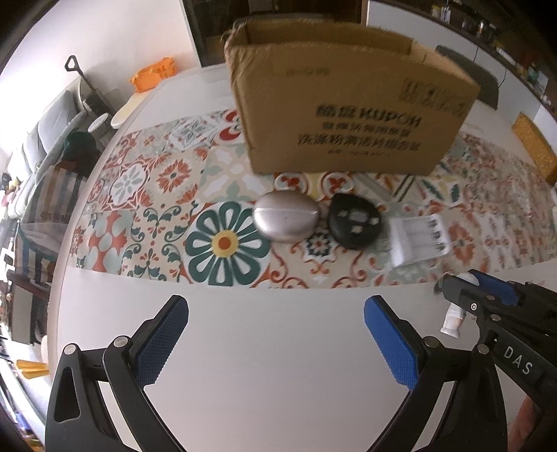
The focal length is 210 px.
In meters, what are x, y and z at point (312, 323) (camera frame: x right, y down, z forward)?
(0.030, 0.074, 0.170)

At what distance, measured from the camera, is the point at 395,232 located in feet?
0.584

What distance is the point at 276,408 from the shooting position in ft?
0.460

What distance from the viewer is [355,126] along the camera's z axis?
0.549ft

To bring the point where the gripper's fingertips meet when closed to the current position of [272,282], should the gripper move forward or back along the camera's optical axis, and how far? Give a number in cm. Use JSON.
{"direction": "forward", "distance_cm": 5.8}

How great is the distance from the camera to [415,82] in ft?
0.364

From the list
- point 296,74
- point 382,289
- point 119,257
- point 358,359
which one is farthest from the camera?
point 119,257

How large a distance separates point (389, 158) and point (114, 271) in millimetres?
348

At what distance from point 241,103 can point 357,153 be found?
0.126 m

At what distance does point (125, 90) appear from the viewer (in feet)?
3.625

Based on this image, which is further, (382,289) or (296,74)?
(382,289)

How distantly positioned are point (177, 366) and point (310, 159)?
0.248 meters

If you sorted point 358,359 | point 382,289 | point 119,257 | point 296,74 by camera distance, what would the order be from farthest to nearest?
1. point 119,257
2. point 382,289
3. point 358,359
4. point 296,74

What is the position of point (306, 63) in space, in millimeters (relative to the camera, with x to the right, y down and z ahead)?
(22, -123, 114)

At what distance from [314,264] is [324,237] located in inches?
1.12

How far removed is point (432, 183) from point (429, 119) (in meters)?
0.108

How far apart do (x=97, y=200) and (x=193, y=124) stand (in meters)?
0.207

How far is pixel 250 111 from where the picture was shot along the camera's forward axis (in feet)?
0.511

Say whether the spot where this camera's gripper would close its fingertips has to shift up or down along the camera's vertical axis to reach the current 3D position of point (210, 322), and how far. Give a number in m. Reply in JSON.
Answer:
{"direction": "down", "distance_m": 0.043}

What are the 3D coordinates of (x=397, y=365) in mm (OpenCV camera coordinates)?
(49, 52, 64)

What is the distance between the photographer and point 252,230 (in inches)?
8.31

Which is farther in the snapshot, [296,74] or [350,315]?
[350,315]

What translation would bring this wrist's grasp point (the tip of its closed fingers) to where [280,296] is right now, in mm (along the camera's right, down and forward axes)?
(4, 18, 52)

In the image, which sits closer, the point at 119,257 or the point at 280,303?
the point at 280,303

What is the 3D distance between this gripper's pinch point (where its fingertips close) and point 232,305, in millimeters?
70

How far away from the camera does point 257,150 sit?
7.89 inches

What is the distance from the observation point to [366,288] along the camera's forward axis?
17.8 centimetres
